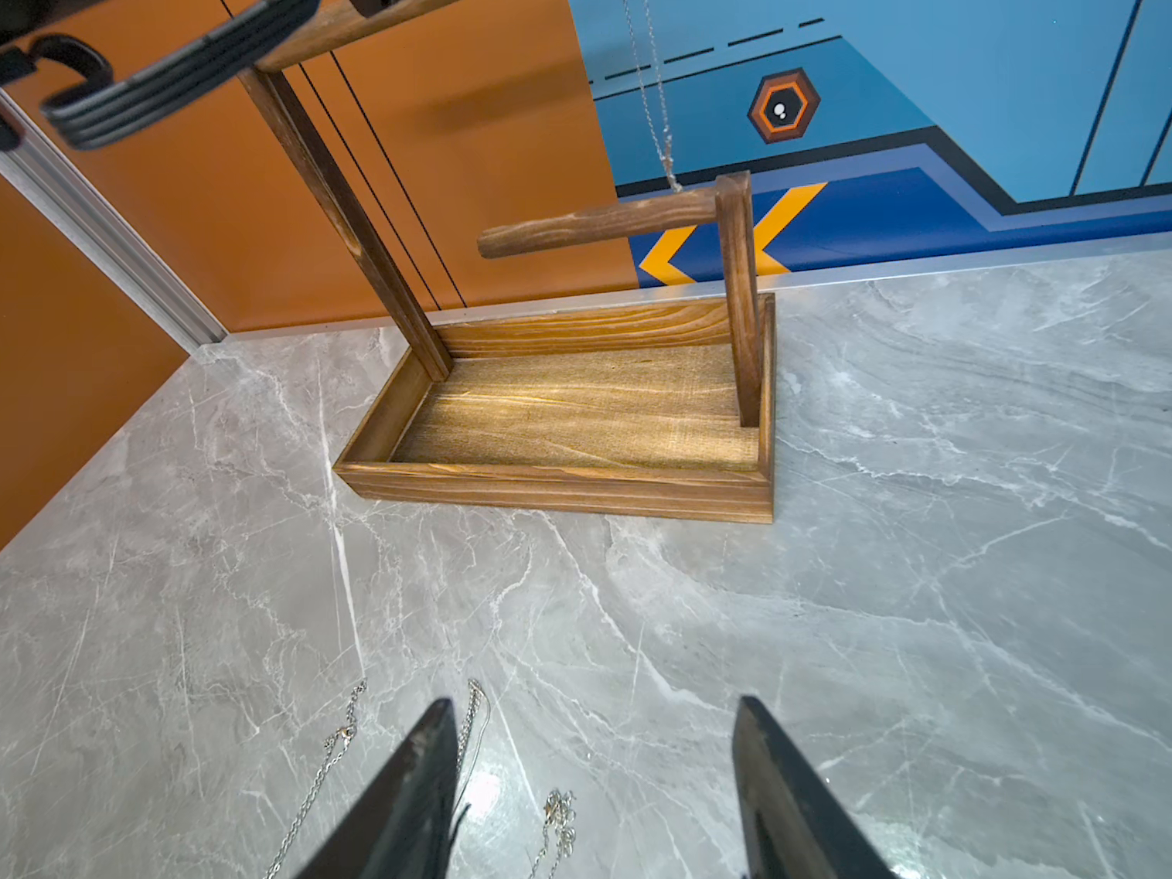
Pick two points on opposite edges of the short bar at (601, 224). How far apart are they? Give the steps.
Actual size ≈ 12.9 cm
Endpoints: (477, 248), (714, 203)
Size in the image = √((714 − 477)² + (248 − 203)²) = 241 px
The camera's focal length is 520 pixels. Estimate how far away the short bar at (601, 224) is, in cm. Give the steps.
Depth = focal length × actual size / size in the image = 520 × 12.9 / 241 = 27.8 cm
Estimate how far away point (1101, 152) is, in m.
0.346
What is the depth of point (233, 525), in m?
0.432
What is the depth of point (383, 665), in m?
0.309
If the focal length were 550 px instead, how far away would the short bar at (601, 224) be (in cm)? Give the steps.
Depth = focal length × actual size / size in the image = 550 × 12.9 / 241 = 29.4 cm
